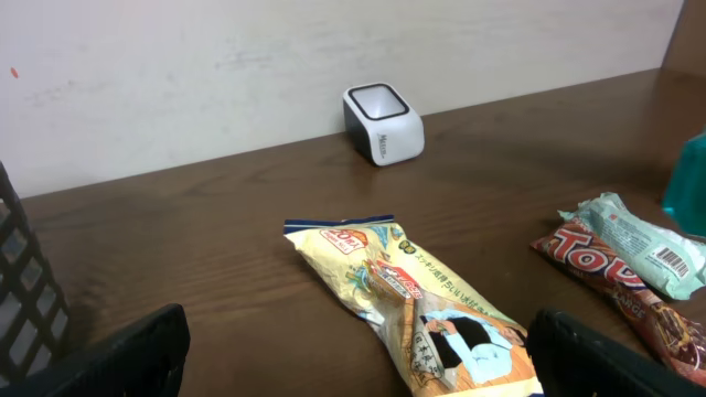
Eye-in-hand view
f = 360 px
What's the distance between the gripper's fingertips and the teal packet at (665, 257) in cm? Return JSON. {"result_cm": 32.7}
